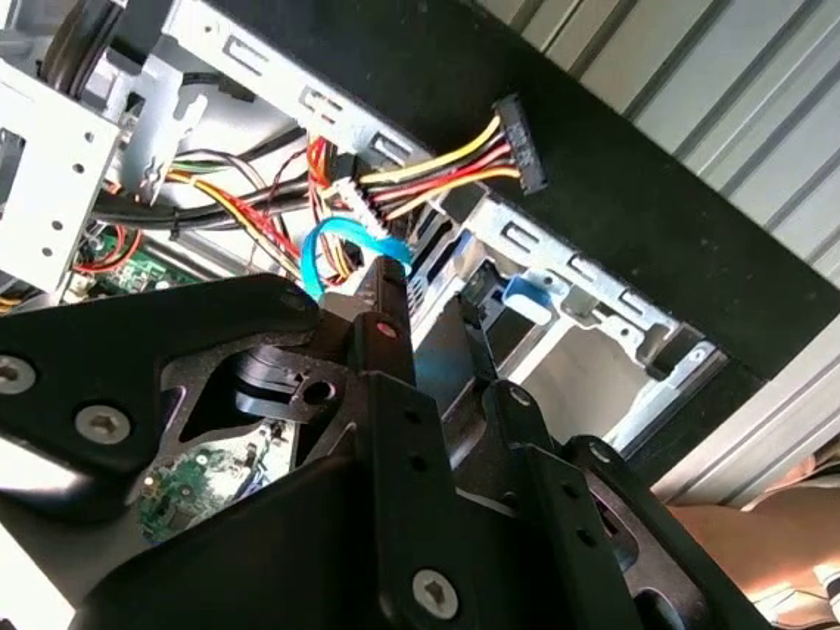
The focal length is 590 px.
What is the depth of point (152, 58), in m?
0.245
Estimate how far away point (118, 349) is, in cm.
8.0
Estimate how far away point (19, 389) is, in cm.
6.8
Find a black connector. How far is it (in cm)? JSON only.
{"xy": [516, 140], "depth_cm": 14.2}
